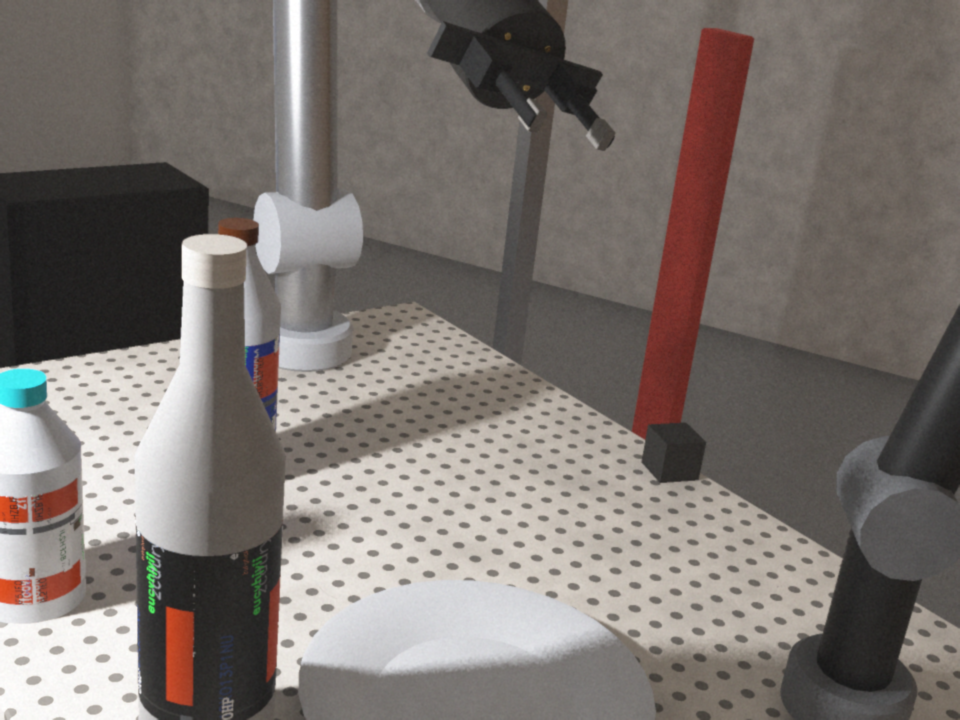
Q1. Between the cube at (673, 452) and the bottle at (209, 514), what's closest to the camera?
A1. bottle

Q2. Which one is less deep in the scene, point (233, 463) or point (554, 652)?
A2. point (233, 463)

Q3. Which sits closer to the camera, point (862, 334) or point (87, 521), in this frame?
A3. point (87, 521)

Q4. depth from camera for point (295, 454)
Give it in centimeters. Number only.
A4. 100.2

